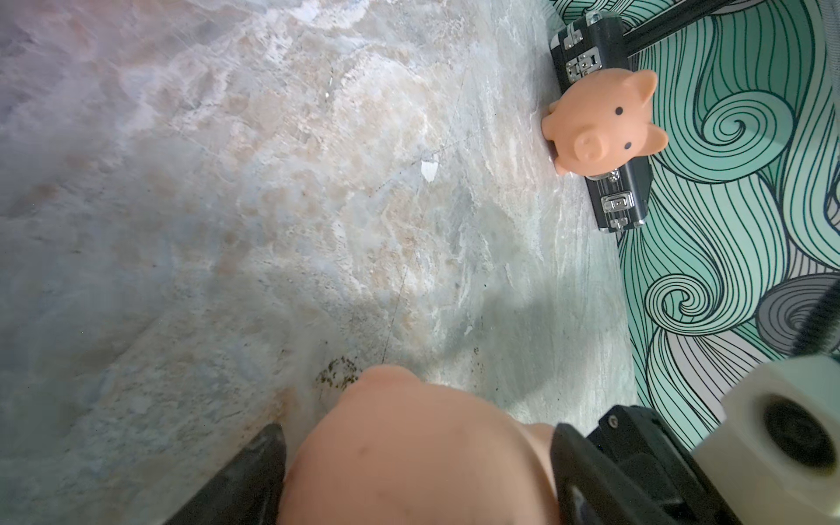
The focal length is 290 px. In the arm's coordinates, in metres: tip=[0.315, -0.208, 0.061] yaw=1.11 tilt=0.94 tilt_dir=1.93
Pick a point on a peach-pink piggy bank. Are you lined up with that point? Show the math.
Peach-pink piggy bank: at (599, 128)
Where the gripper would land, going straight down: (331, 400)
Error right in the image ≈ 0.279 m
Error up in the image ≈ 0.225 m
Image right, in the arm's axes = (cos(yaw), sin(yaw)) = (cos(1.11), sin(1.11)) = (0.445, 0.896)
Image up, in the arm's axes = (-sin(yaw), cos(yaw)) = (-0.896, 0.445)
Move = error right * image right + error up * image up = 0.279 * (0.445, 0.896) + 0.225 * (-0.896, 0.445) = (-0.077, 0.350) m
Goal = tip + move = (0.315, -0.208) + (-0.077, 0.350) = (0.238, 0.142) m
Length of the move = sqrt((-0.077)^2 + 0.350^2) = 0.358 m
Lined up (within 0.02 m)? 0.358 >= 0.02, so no
